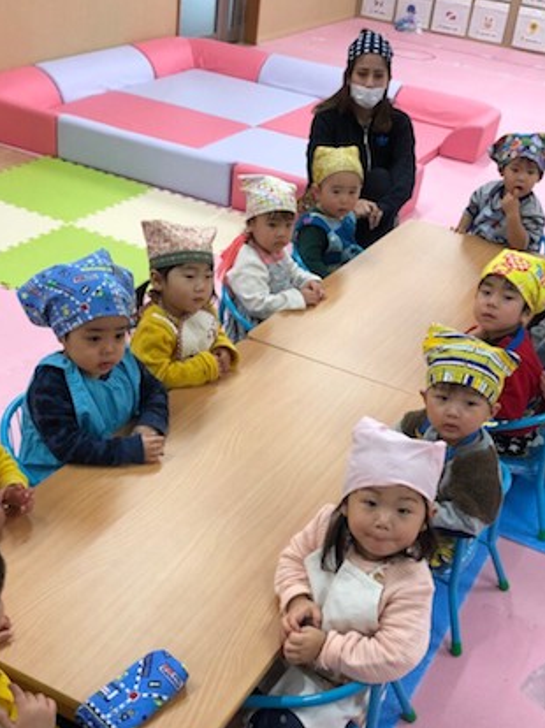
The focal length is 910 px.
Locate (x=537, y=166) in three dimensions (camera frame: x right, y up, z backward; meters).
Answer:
(0.99, 0.74, -3.45)

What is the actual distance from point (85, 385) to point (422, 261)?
1701mm

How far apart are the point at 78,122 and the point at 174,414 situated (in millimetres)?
3714

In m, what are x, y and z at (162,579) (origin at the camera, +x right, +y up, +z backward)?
(-0.22, -0.42, -1.76)

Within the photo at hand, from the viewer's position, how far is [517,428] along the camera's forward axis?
2598 mm

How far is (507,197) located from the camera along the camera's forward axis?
3540 mm

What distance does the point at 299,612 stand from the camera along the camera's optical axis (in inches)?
66.3

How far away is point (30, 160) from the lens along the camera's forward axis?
560 cm

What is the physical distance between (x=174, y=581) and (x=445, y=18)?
988 centimetres

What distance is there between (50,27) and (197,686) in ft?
19.1

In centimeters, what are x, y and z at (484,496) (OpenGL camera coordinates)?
(51, -32, -217)

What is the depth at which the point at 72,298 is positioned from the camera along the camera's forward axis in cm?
204

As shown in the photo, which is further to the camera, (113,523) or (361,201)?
(361,201)

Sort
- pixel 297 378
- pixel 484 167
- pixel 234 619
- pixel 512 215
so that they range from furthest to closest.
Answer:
pixel 484 167, pixel 512 215, pixel 297 378, pixel 234 619

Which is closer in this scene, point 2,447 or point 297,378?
point 2,447

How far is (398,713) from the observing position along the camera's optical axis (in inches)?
90.1

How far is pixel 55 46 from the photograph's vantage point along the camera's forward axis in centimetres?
654

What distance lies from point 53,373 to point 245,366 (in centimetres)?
64

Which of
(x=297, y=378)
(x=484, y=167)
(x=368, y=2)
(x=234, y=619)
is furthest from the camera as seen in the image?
(x=368, y=2)

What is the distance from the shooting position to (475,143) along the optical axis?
6.47 meters

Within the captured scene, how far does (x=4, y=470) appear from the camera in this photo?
2.02 metres

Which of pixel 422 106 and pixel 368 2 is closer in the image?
pixel 422 106

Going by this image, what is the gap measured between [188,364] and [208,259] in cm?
29
